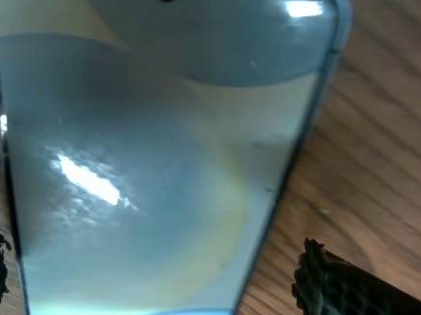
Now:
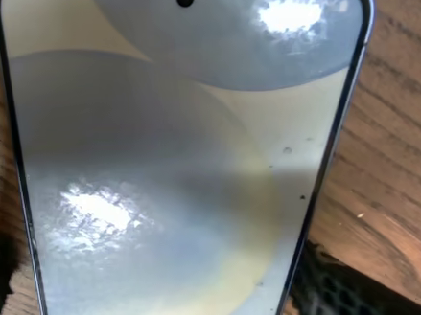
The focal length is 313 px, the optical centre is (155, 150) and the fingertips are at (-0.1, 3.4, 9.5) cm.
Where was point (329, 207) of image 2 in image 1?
[298, 203]
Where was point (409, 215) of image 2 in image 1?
[371, 215]
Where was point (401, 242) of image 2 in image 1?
[362, 240]
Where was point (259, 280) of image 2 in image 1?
[225, 264]
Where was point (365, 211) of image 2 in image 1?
[331, 209]
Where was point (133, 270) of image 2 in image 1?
[104, 243]
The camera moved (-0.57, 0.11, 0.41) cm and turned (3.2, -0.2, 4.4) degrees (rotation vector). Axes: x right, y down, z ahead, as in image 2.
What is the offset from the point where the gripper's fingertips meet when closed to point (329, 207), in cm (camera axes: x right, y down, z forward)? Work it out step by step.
Match in image 1: (298, 203)
Lens distortion: small
Without the rotation = (298, 203) rotated by (-3.2, 0.2, -4.4) degrees = (305, 210)
Parallax in x = 305 - 329 = -24 px
Pixels from centre = 305 - 155 = 150 px
Depth = (focal length * move right - pixels from centre * move ahead) / parallax = (313 * (-0.57) - 150 * 0.41) / (-24) = (-178.41 - 61.5) / (-24) = -239.91 / (-24) = 10.0 cm
Right of the camera = (x - centre x) * depth / focal length = (329 - 155) * 10.0 / 313 = 5.6 cm
Down from the camera = (y - centre y) * depth / focal length = (207 - 150) * 10.0 / 313 = 1.8 cm
From the fingertips = (right, down, depth) - fingertips = (5.6, 1.8, 10.0) - (-0.1, 3.4, 9.5) = (5.7, -1.6, 0.5) cm
Between the fingers? no
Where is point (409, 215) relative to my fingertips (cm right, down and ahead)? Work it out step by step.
Match in image 1: (371, 215)
Lens distortion: small
Without the rotation = (371, 215) rotated by (-3.2, 0.2, -4.4) degrees = (380, 216)
Parallax in x = 380 - 409 = -29 px
Pixels from centre = 380 - 155 = 225 px
Depth = (focal length * move right - pixels from centre * move ahead) / parallax = (313 * (-0.57) - 225 * 0.41) / (-29) = (-178.41 - 92.25) / (-29) = -270.66 / (-29) = 9.3 cm
Right of the camera: about 7.7 cm
Down from the camera: about 2.0 cm
From the fingertips = (right, down, depth) - fingertips = (7.7, 2.0, 9.3) - (-0.1, 3.4, 9.5) = (7.8, -1.4, -0.2) cm
Between the fingers? no
